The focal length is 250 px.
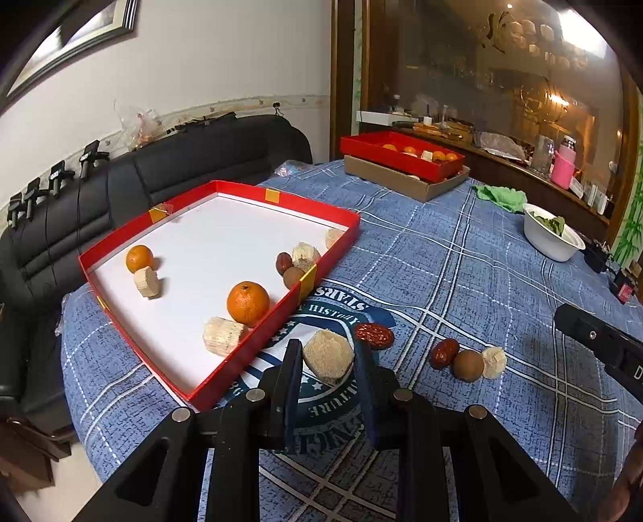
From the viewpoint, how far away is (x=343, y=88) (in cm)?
110.1

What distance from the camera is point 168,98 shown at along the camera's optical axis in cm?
79.7

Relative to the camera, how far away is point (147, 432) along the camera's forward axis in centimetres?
11.2

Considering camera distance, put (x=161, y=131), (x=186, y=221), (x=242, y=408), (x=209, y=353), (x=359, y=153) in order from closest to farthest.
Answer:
1. (x=242, y=408)
2. (x=209, y=353)
3. (x=186, y=221)
4. (x=359, y=153)
5. (x=161, y=131)

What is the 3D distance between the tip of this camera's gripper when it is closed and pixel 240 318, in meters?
0.076

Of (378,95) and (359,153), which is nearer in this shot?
(359,153)

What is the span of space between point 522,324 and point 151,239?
0.458 metres

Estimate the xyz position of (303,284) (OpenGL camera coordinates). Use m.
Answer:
(-0.016, 0.000, -0.203)

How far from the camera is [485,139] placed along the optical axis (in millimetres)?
738

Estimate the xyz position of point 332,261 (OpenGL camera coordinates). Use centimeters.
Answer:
(0.9, 2.3, -24.6)

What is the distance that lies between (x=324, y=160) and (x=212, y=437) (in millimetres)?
1708

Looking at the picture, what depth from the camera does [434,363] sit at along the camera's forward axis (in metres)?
0.161

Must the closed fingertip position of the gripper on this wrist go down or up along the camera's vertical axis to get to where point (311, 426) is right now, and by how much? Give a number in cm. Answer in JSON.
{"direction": "down", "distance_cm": 5.2}

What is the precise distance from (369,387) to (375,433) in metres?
0.020

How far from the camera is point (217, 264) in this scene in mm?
243

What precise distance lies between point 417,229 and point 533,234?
22.8 centimetres

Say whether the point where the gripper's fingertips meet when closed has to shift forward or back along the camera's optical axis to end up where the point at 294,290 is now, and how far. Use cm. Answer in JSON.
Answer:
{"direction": "forward", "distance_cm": 6.3}

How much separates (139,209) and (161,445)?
44.42 inches

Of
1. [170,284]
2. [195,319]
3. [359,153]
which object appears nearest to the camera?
[195,319]

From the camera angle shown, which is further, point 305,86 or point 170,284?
point 305,86

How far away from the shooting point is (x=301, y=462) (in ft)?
0.380

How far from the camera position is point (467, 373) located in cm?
14.5

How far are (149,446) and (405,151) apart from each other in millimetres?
604

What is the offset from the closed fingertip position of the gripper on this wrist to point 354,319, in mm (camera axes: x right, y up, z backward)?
(25, 7, -64)

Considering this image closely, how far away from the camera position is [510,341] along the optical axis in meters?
0.179

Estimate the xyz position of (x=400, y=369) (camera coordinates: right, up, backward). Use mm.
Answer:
(57, -62, -167)
